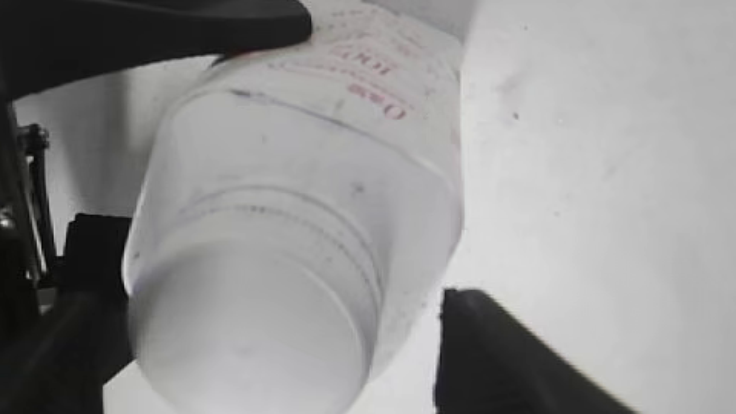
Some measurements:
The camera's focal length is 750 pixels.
What's the horizontal offset of the bottle from the tool tip in this view? (in m) Return JSON. Count right as positive.
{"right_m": 0.004}
Report the bottle's offset above or below the gripper's aim line in the gripper's own frame. (in m) Return JSON. Use signs: + is up.
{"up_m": 0.021}
